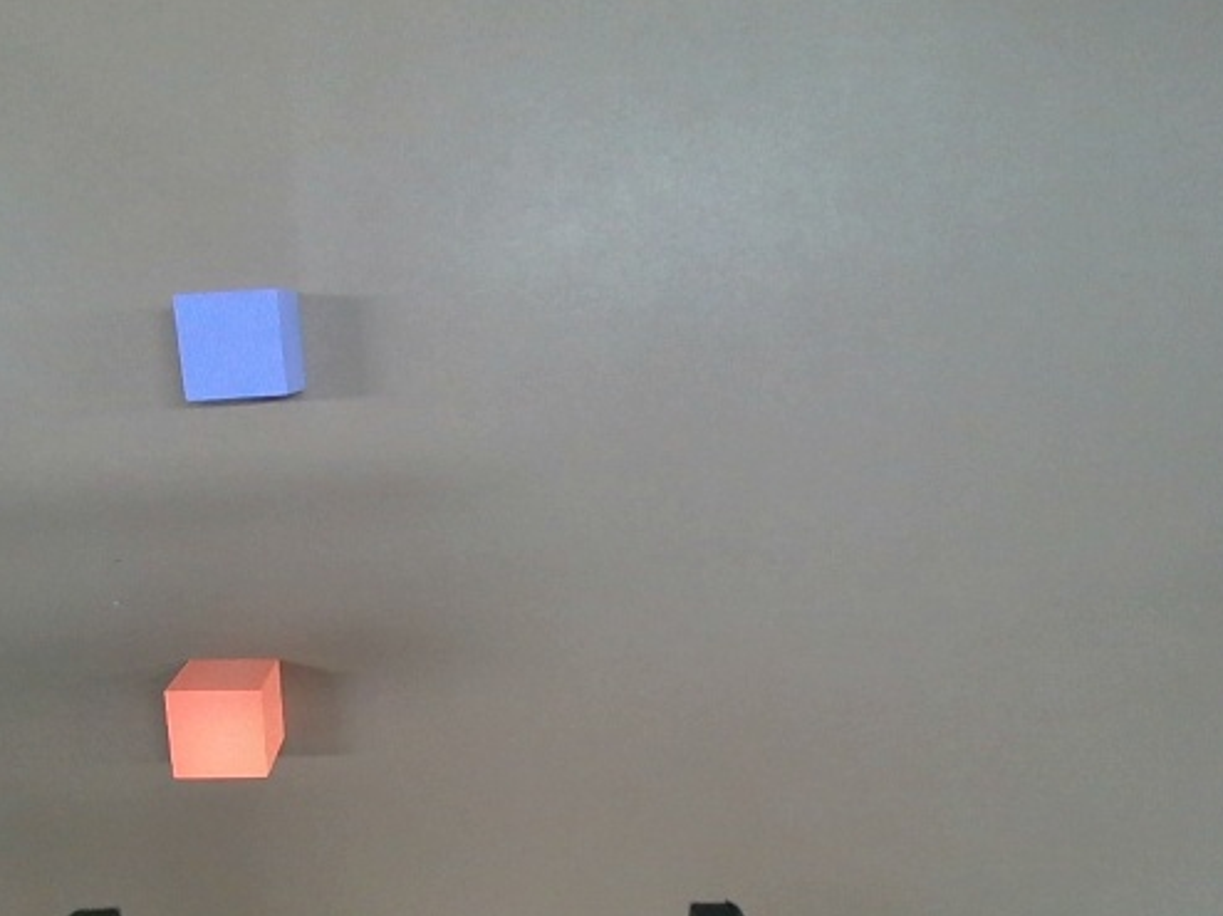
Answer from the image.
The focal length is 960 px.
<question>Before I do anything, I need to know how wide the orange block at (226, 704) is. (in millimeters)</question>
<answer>70 mm.</answer>
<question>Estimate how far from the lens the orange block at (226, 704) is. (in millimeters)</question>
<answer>605 mm.</answer>
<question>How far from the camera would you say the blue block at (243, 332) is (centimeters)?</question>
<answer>54.5 cm.</answer>
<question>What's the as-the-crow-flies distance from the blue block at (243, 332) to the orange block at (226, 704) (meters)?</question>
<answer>0.229 m.</answer>
